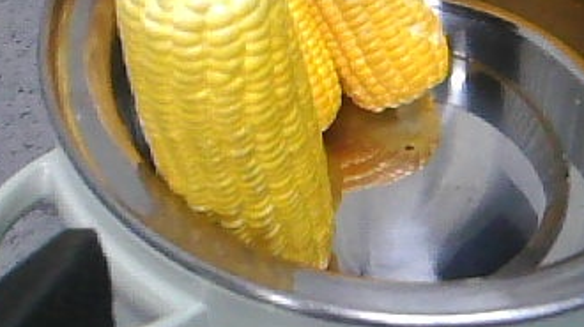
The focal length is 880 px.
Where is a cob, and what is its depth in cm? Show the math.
Position in the image: (213, 55)
Endpoints: (129, 78), (296, 39)
Apparent size = sqrt((296 - 129)^2 + (78 - 39)^2) = 171 px
Physical size: about 4.3 cm
Depth = focal length * physical size / apparent size = 880 * 4.3 / 171 = 22.1 cm
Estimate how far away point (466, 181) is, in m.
0.363
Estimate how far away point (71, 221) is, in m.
0.247
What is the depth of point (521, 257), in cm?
33.9
